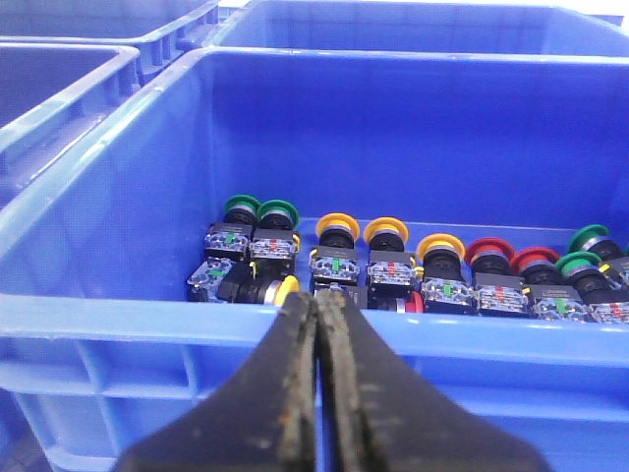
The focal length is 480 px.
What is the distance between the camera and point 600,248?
390 millimetres

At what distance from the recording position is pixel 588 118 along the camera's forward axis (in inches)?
15.81

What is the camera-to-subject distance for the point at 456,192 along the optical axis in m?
0.44

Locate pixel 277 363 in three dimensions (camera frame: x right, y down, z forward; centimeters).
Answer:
(-0.6, 2.4, 8.0)

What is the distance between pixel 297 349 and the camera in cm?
8.5

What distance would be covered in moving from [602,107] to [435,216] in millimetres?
160

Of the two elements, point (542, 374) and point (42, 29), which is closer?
point (542, 374)

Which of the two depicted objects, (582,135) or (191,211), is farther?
(582,135)

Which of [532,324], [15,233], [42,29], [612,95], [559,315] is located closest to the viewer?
[532,324]

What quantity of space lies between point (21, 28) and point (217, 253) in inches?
20.88

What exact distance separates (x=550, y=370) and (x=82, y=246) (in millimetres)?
186

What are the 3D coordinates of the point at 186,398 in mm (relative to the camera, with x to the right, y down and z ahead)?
(-41, 57, 154)

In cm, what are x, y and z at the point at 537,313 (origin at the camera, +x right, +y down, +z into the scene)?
(15.0, 6.6, 33.1)

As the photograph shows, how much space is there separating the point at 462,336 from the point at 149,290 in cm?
20.3

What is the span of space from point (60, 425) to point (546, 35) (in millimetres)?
686

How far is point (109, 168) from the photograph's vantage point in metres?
0.23

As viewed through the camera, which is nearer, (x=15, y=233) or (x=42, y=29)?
(x=15, y=233)

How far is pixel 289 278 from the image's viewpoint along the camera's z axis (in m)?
0.34

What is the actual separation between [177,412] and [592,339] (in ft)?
0.43

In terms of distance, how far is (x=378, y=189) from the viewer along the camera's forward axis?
1.458 feet

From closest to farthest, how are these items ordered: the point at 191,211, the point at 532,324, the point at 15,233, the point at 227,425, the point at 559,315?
the point at 227,425 < the point at 532,324 < the point at 15,233 < the point at 559,315 < the point at 191,211

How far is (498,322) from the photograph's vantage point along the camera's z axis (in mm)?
142

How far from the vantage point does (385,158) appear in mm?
429
